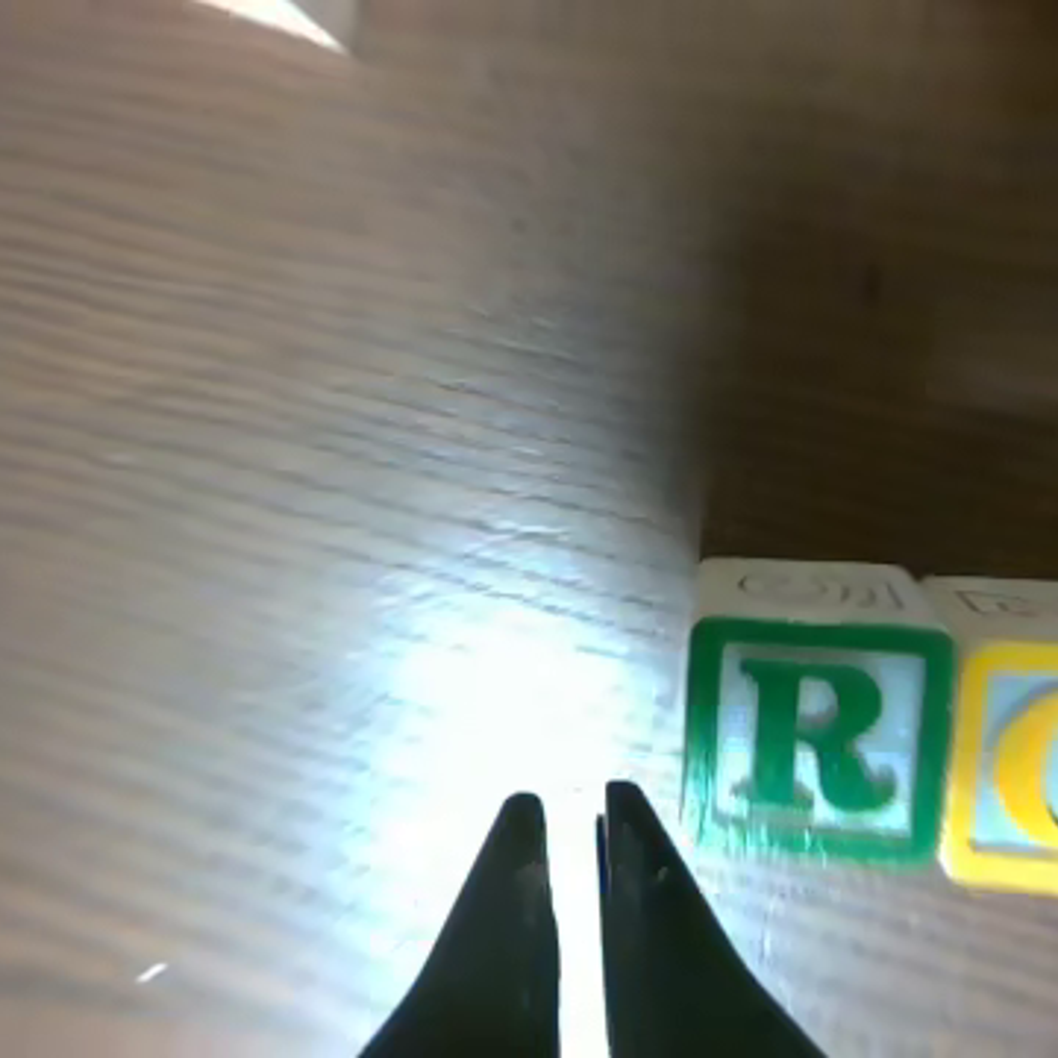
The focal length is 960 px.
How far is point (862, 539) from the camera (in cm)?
13.7
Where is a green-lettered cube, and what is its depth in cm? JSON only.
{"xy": [815, 636], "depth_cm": 11.0}
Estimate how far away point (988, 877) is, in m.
0.111
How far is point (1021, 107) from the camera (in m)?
0.124
